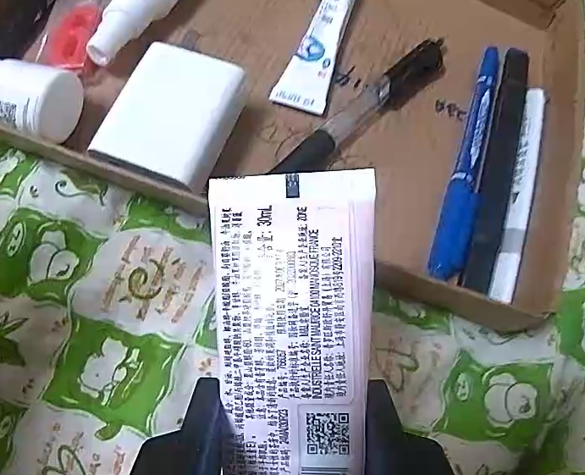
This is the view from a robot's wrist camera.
Question: Camera-to-point at [36, 212] range? No need to be exact.
Answer: Roughly 8 in.

Question: Camera-to-point at [495, 261] range? No need to be exact.
Answer: Roughly 8 in.

Question: Camera-to-point at [101, 27] range? No need to be exact.
Answer: Roughly 8 in.

Question: Camera-to-point at [582, 198] range? No need to be exact.
Answer: Roughly 9 in.

